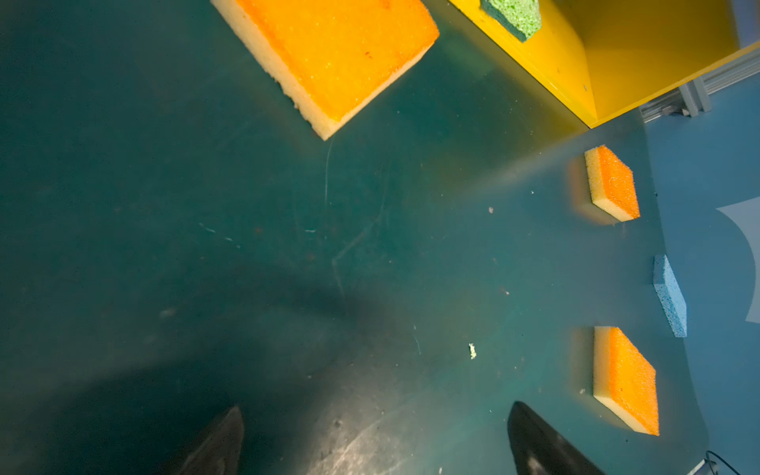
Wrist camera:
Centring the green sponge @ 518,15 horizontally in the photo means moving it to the left.
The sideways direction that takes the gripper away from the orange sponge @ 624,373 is left.
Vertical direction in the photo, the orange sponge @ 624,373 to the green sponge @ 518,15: up.
